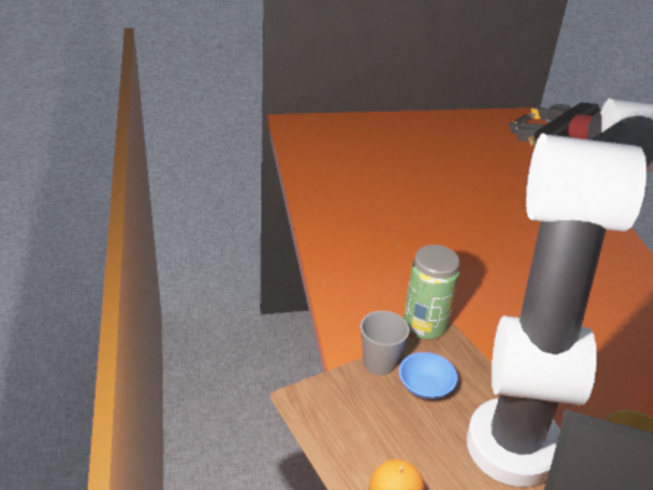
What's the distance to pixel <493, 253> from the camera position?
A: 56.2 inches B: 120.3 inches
A

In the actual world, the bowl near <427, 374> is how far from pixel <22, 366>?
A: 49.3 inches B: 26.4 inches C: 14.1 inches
A

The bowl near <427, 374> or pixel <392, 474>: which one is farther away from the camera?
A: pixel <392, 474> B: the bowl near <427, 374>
B

